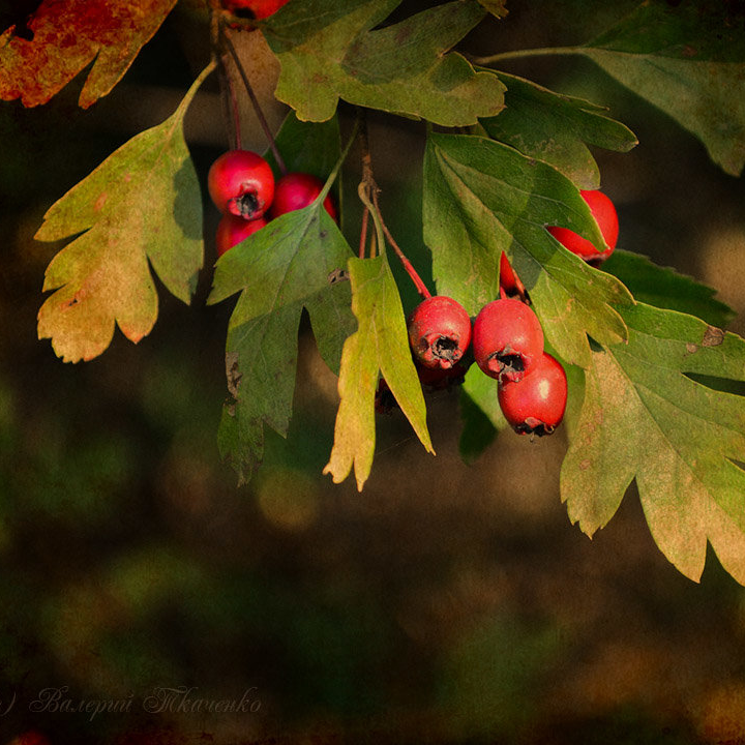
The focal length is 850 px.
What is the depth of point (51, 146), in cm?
16.7
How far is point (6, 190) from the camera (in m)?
0.171
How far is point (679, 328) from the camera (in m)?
0.124
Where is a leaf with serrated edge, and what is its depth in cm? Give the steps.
Position in the image: (123, 241)
Endpoints: (63, 360), (211, 67)
Apparent size = sqrt((211 - 63)^2 + (360 - 67)^2) = 328 px
Physical size ≈ 4.7 cm
Depth = focal length * physical size / apparent size = 850 * 4.7 / 328 = 12.2 cm
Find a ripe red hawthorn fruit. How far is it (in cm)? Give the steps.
Position in the image: (507, 338)
Endpoints: (506, 379), (507, 298)
Apparent size = sqrt((507 - 506)^2 + (379 - 298)^2) = 81 px
Physical size ≈ 1.1 cm
Depth = focal length * physical size / apparent size = 850 * 1.1 / 81 = 11.5 cm
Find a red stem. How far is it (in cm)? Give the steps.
Position in the image: (406, 261)
Endpoints: (374, 200), (427, 298)
Apparent size = sqrt((427 - 374)^2 + (298 - 200)^2) = 111 px
Physical size ≈ 1.6 cm
Depth = focal length * physical size / apparent size = 850 * 1.6 / 111 = 12.3 cm
